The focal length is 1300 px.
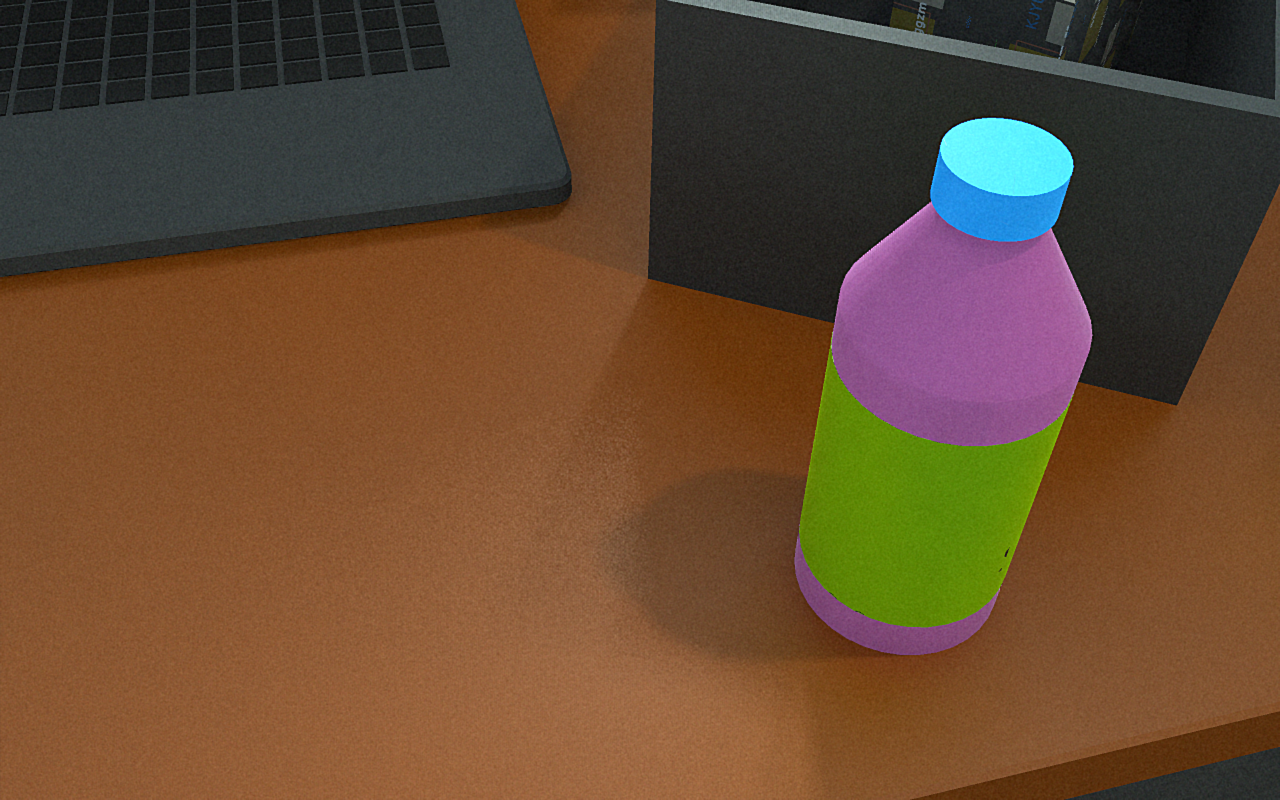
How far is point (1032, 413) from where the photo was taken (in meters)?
0.317

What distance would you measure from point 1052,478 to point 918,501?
0.395 feet

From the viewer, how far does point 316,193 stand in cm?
52.1

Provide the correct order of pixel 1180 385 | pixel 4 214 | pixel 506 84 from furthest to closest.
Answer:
pixel 506 84
pixel 4 214
pixel 1180 385

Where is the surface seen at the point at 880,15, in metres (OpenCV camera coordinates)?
(0.119, -0.190, 0.641)

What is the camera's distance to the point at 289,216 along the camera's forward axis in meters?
0.511

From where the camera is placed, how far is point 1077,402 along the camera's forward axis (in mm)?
465

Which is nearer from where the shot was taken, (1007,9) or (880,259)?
(880,259)

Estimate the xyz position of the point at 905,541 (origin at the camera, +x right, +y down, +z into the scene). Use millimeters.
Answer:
(72, 38, 352)

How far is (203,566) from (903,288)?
0.775 feet

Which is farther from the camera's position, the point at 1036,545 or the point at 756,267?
the point at 756,267

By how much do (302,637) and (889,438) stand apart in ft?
0.613

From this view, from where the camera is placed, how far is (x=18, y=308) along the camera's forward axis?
0.489 m

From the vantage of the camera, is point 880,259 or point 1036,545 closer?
point 880,259

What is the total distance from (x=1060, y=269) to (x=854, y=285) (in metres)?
0.050

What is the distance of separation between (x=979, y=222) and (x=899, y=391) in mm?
47

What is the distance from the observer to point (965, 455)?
1.064 ft

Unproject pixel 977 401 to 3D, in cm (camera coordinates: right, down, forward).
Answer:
(8.1, 0.0, 31.0)

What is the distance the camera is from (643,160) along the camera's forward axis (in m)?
0.560

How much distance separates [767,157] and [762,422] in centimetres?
9.2

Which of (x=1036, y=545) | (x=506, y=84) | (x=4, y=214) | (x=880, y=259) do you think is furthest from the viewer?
(x=506, y=84)

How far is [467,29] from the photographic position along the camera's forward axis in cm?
60.8

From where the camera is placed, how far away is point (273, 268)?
1.663 feet
